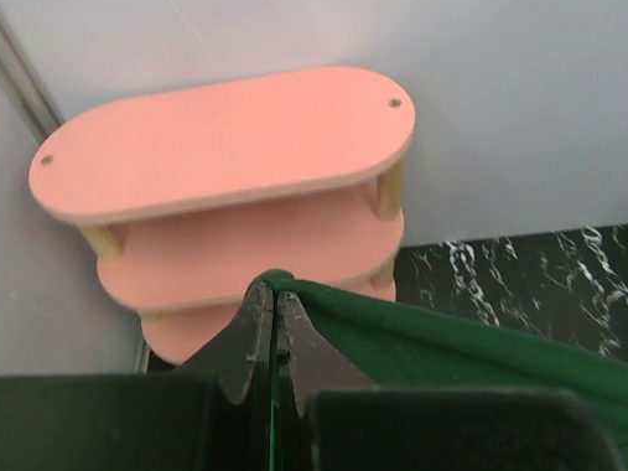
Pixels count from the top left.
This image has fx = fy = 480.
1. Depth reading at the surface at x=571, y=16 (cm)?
52.8 cm from the camera.
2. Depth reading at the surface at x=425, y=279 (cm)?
78.1 cm from the camera.
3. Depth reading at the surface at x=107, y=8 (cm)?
47.4 cm from the camera.
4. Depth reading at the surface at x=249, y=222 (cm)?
62.2 cm from the camera.
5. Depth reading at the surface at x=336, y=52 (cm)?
53.6 cm from the camera.
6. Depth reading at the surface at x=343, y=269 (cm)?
57.0 cm from the camera.
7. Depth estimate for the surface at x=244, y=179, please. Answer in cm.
It's 44.3 cm away.
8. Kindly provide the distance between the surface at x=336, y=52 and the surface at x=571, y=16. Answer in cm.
That's roughly 25.2 cm.
